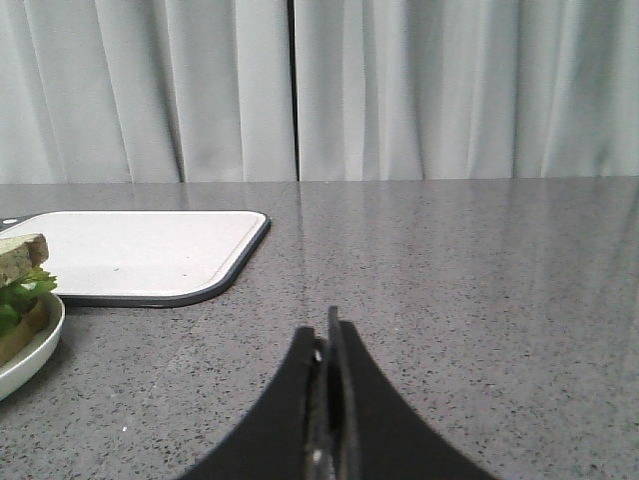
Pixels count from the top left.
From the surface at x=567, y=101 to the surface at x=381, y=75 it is 0.265 m.
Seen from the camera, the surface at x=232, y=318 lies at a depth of 0.371 m.
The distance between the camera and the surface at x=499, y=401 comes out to 0.272 m.
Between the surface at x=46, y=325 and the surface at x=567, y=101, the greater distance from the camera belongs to the surface at x=567, y=101.
